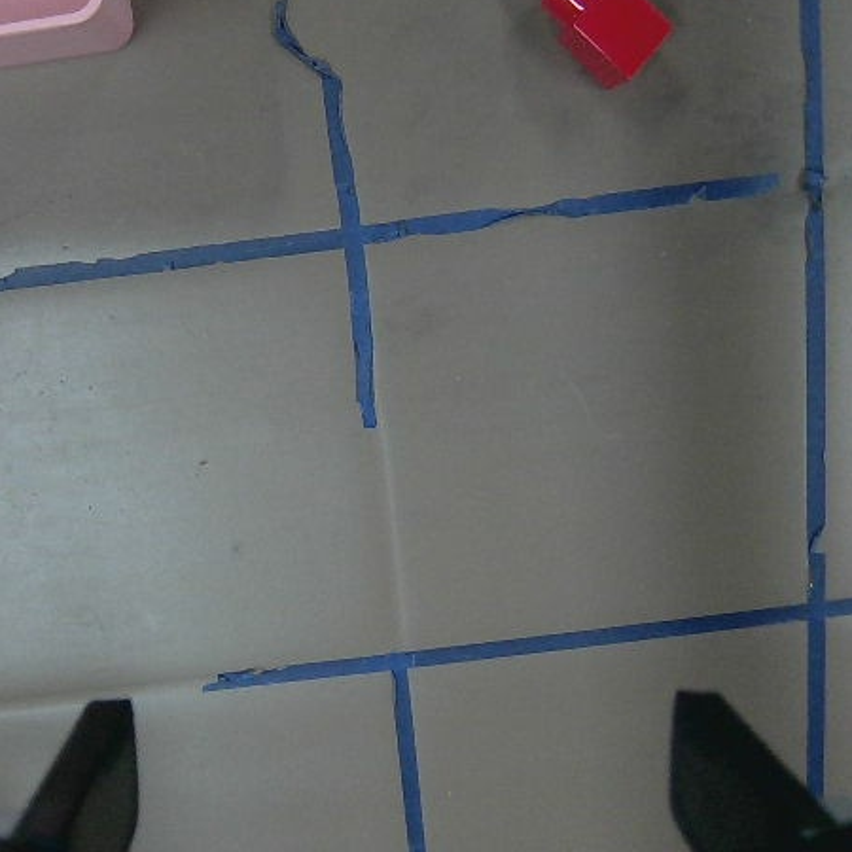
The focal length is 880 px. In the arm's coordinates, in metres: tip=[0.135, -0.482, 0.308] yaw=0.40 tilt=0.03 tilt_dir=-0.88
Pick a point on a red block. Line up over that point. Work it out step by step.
Red block: pixel (614, 29)
Going straight down, the gripper lands at: (351, 422)
Error right in the image ≈ 0.123 m
Error up in the image ≈ 0.189 m
Image right, in the arm's axes = (cos(yaw), sin(yaw)) = (cos(0.40), sin(0.40)) = (0.921, 0.389)
Image up, in the arm's axes = (-sin(yaw), cos(yaw)) = (-0.389, 0.921)
Move = error right * image right + error up * image up = 0.123 * (0.921, 0.389) + 0.189 * (-0.389, 0.921) = (0.040, 0.222) m
Goal = tip + move = (0.135, -0.482) + (0.040, 0.222) = (0.175, -0.260) m
Distance to move = sqrt(0.040^2 + 0.222^2) = 0.226 m
Lined up before the move (within 0.02 m)? 0.226 >= 0.02, so no
